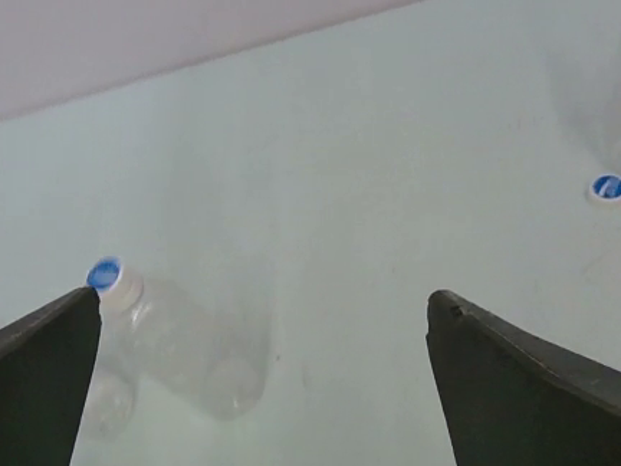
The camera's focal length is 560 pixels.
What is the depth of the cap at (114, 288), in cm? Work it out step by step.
Physical size: about 3.4 cm
Opposite edges: (93, 267), (132, 305)
Size in the image = sqrt((132 - 93)^2 + (305 - 267)^2) = 54 px
Distance from the camera = focal length * physical size / size in the image = 560 * 3.4 / 54 = 35.3 cm
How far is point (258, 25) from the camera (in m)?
0.75
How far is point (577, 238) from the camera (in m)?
0.47
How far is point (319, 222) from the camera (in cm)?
57.5
